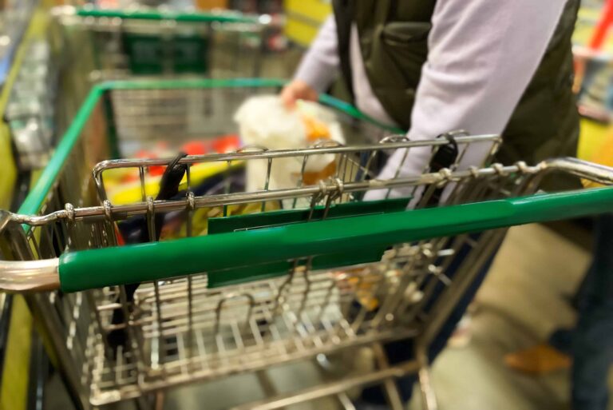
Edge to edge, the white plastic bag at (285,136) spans 0.23 metres.
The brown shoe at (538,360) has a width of 0.09 metres.
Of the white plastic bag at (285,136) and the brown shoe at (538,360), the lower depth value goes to the white plastic bag.
